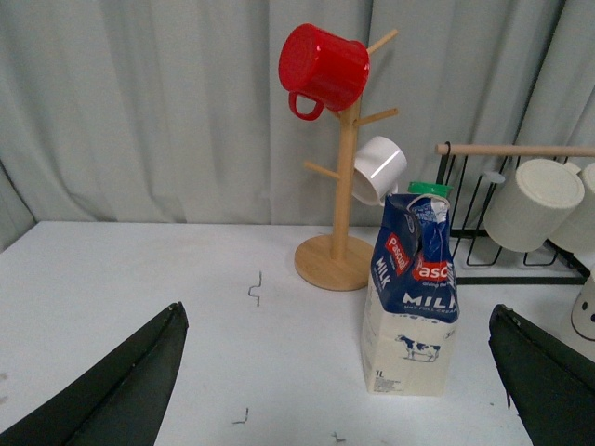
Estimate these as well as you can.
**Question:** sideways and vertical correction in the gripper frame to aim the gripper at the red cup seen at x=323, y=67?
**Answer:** right by 1.6 cm / up by 2.7 cm

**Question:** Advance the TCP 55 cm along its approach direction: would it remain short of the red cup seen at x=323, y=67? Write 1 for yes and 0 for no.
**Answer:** 0

